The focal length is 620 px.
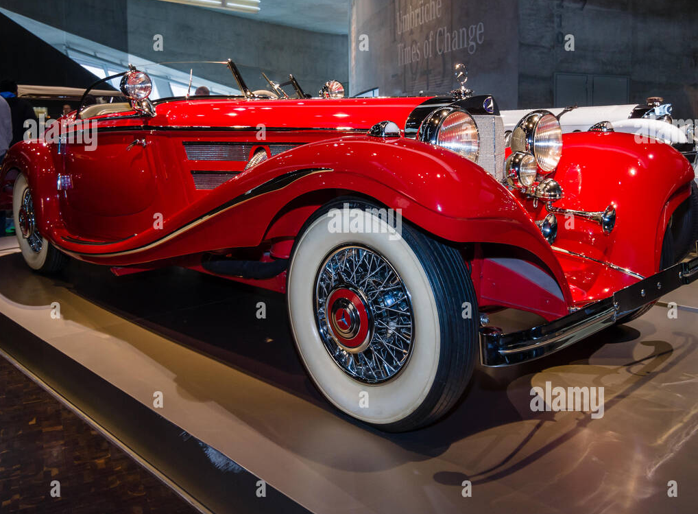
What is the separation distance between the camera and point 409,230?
181cm

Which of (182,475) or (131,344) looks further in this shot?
(131,344)

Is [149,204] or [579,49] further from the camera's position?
[579,49]

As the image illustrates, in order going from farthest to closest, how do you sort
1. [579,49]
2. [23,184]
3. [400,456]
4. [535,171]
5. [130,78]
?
[579,49] > [23,184] > [130,78] > [535,171] > [400,456]

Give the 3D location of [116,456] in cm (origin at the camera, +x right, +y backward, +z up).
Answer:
(-78, -212, -67)

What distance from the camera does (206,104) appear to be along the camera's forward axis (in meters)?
3.15

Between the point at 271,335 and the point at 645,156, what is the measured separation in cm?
187

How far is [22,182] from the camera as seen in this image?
4377mm

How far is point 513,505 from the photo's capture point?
4.98 ft

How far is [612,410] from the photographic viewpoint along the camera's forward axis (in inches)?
82.0

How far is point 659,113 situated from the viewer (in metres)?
4.72

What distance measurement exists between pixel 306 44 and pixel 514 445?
18826 mm

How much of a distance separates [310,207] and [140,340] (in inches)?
45.2

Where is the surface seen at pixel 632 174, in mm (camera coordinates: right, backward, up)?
(1226, -2653, 356)

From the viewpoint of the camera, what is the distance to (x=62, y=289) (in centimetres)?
390

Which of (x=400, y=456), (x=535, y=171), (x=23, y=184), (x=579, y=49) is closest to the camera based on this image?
(x=400, y=456)

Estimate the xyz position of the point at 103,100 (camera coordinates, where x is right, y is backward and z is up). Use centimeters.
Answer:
(-257, -656, 164)

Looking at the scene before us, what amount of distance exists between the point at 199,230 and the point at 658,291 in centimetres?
172

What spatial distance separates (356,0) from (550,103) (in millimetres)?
7266

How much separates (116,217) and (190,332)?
35.8 inches

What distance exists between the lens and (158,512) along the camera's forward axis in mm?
1792

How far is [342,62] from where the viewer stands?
2051 centimetres

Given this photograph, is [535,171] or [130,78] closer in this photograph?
[535,171]
